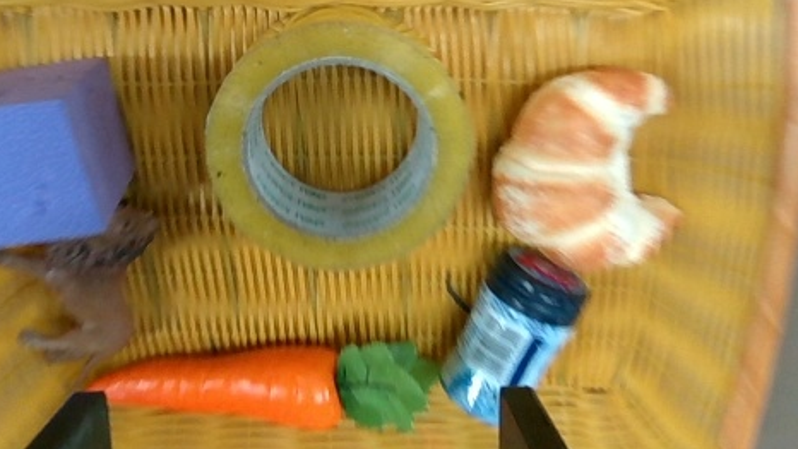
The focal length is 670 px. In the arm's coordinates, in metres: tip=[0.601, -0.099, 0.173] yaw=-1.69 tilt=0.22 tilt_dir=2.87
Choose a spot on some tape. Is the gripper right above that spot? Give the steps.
Tape: pixel (317, 227)
Going straight down, the gripper lands at: (335, 160)
Error right in the picture ≈ -0.007 m
Error up in the picture ≈ -0.016 m
Picture right, in the arm's axes = (cos(yaw), sin(yaw)) = (cos(-1.69), sin(-1.69)) = (-0.119, -0.993)
Picture up, in the arm's axes = (-sin(yaw), cos(yaw)) = (0.993, -0.119)
Move = error right * picture right + error up * picture up = -0.007 * (-0.119, -0.993) + (-0.016) * (0.993, -0.119) = (-0.015, 0.009) m
Goal = tip + move = (0.601, -0.099) + (-0.015, 0.009) = (0.586, -0.090) m
Length of the move = sqrt((-0.015)^2 + 0.009^2) = 0.017 m
Lined up (within 0.02 m)? 0.017 < 0.02, so yes
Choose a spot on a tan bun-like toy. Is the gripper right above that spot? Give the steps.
Tan bun-like toy: pixel (564, 197)
Going straight down, the gripper lands at: (335, 160)
Error right in the picture ≈ 0.101 m
Error up in the picture ≈ -0.001 m
Picture right, in the arm's axes = (cos(yaw), sin(yaw)) = (cos(-1.69), sin(-1.69)) = (-0.119, -0.993)
Picture up, in the arm's axes = (-sin(yaw), cos(yaw)) = (0.993, -0.119)
Move = error right * picture right + error up * picture up = 0.101 * (-0.119, -0.993) + (-0.001) * (0.993, -0.119) = (-0.013, -0.100) m
Goal = tip + move = (0.601, -0.099) + (-0.013, -0.100) = (0.588, -0.199) m
Length of the move = sqrt((-0.013)^2 + (-0.100)^2) = 0.101 m
Lined up (within 0.02 m)? 0.101 >= 0.02, so no
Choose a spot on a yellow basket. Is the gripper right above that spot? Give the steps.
Yellow basket: pixel (713, 4)
Going straight down, the gripper lands at: (335, 160)
Error right in the picture ≈ 0.161 m
Error up in the picture ≈ 0.079 m
Picture right, in the arm's axes = (cos(yaw), sin(yaw)) = (cos(-1.69), sin(-1.69)) = (-0.119, -0.993)
Picture up, in the arm's axes = (-sin(yaw), cos(yaw)) = (0.993, -0.119)
Move = error right * picture right + error up * picture up = 0.161 * (-0.119, -0.993) + 0.079 * (0.993, -0.119) = (0.059, -0.169) m
Goal = tip + move = (0.601, -0.099) + (0.059, -0.169) = (0.660, -0.268) m
Length of the move = sqrt(0.059^2 + (-0.169)^2) = 0.179 m
Lined up (within 0.02 m)? 0.179 >= 0.02, so no
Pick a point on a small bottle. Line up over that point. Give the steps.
Small bottle: pixel (530, 300)
Going straight down, the gripper lands at: (335, 160)
Error right in the picture ≈ 0.092 m
Error up in the picture ≈ -0.056 m
Picture right, in the arm's axes = (cos(yaw), sin(yaw)) = (cos(-1.69), sin(-1.69)) = (-0.119, -0.993)
Picture up, in the arm's axes = (-sin(yaw), cos(yaw)) = (0.993, -0.119)
Move = error right * picture right + error up * picture up = 0.092 * (-0.119, -0.993) + (-0.056) * (0.993, -0.119) = (-0.067, -0.085) m
Goal = tip + move = (0.601, -0.099) + (-0.067, -0.085) = (0.534, -0.184) m
Length of the move = sqrt((-0.067)^2 + (-0.085)^2) = 0.108 m
Lined up already (within 0.02 m)? 0.108 >= 0.02, so no
